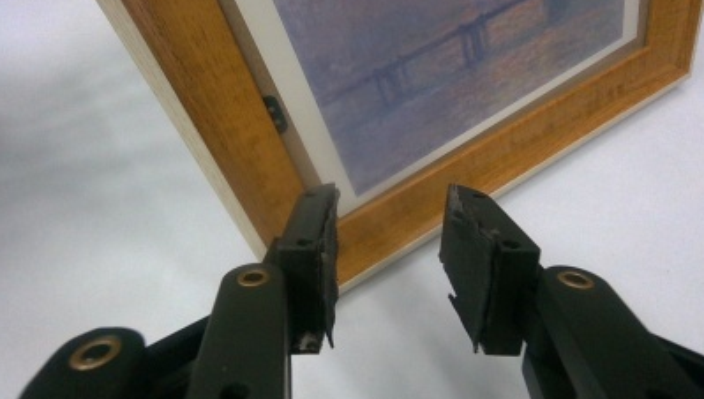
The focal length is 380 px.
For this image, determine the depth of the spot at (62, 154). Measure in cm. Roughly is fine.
25 cm

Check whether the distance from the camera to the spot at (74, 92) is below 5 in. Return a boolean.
false

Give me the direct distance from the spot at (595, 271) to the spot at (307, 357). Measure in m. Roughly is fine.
0.13 m

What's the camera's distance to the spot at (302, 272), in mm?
74 mm

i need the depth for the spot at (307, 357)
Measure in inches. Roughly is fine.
6 in

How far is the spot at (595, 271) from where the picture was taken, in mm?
165 mm

